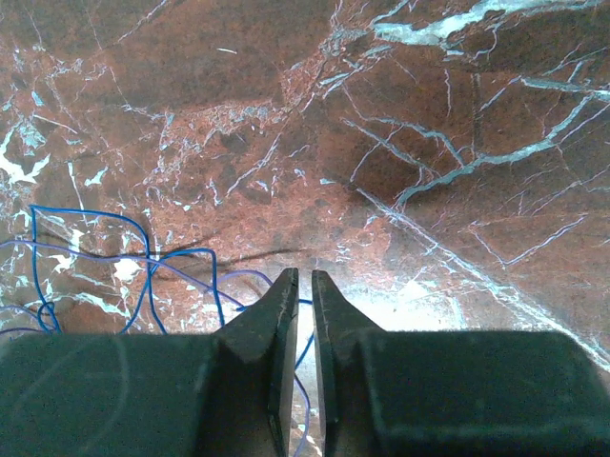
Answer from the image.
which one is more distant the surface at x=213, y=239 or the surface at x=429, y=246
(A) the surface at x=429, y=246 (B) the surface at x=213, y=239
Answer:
B
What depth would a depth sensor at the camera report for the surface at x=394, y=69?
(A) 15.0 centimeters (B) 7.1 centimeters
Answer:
A
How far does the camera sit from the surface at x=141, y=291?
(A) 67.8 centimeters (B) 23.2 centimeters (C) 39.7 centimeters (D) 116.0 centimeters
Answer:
B
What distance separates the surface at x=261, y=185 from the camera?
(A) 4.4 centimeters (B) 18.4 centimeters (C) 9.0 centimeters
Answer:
B
